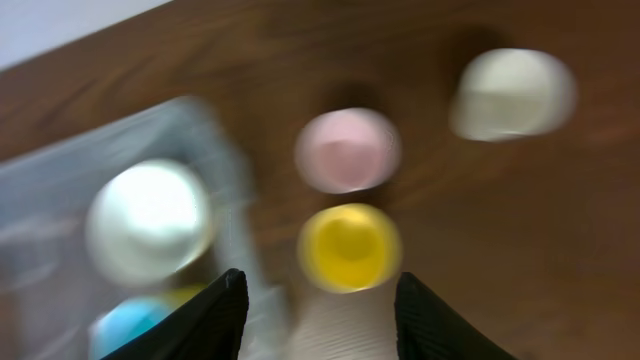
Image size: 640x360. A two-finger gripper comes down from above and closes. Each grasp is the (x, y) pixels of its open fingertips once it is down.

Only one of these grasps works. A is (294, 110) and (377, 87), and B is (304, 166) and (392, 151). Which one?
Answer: B

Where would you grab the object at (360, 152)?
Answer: [[304, 166], [391, 145]]

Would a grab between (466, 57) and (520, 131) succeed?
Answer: No

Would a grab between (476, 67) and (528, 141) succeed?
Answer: Yes

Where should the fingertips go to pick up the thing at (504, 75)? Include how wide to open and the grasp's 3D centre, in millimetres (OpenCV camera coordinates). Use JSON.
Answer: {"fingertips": [[474, 68], [530, 139]], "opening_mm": 90, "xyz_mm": [185, -75, 323]}

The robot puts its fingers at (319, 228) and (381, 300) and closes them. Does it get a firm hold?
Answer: No

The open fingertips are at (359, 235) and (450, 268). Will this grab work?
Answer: No

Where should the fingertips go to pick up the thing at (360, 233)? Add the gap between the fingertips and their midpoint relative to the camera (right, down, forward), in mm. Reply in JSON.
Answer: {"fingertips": [[309, 228], [394, 259]], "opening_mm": 90, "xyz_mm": [34, 65, 327]}

